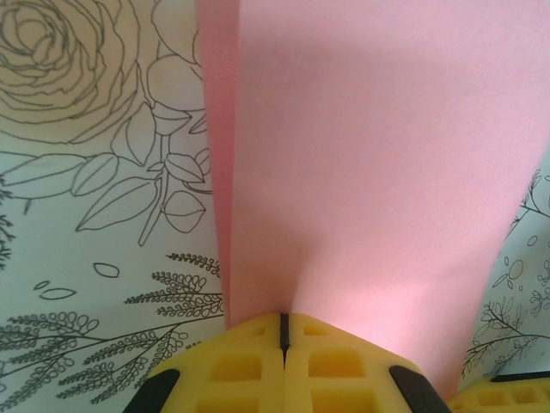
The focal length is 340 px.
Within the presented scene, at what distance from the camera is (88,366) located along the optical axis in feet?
0.248

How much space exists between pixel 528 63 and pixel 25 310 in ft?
0.486

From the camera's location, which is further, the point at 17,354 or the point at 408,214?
the point at 408,214

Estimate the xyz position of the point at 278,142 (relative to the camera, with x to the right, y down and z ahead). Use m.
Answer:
(0.000, -0.015, 0.079)

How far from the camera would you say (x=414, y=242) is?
0.105 m

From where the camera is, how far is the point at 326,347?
71mm

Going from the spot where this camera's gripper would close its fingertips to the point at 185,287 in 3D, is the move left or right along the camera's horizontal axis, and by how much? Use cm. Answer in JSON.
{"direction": "left", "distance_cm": 2.4}

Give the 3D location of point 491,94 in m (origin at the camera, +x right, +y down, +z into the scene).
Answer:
(0.063, -0.034, 0.099)

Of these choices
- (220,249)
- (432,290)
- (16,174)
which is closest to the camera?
(16,174)

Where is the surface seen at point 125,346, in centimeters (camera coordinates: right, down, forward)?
(-3.6, 3.3, 7.8)

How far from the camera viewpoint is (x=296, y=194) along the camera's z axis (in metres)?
0.084

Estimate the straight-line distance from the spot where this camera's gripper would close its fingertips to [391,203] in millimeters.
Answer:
47

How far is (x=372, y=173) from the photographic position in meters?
0.090

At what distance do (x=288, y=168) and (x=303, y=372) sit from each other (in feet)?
0.146

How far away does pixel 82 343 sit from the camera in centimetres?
7.4

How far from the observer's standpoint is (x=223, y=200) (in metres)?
0.079

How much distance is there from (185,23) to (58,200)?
43 millimetres

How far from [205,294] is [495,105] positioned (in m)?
0.101

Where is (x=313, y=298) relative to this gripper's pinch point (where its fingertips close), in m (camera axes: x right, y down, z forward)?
(0.008, -0.008, 0.001)

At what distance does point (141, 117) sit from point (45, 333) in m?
0.050

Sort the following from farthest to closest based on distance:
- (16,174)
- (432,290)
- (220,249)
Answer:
(432,290) > (220,249) > (16,174)

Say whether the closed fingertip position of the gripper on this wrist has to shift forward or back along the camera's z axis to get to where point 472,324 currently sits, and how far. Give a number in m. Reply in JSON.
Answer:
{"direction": "forward", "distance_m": 0.041}

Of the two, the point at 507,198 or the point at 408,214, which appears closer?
the point at 408,214

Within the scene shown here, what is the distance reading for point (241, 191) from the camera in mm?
80

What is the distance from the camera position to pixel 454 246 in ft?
0.373

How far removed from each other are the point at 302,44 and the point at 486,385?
0.515 ft

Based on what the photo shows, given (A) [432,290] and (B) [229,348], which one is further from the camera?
(A) [432,290]
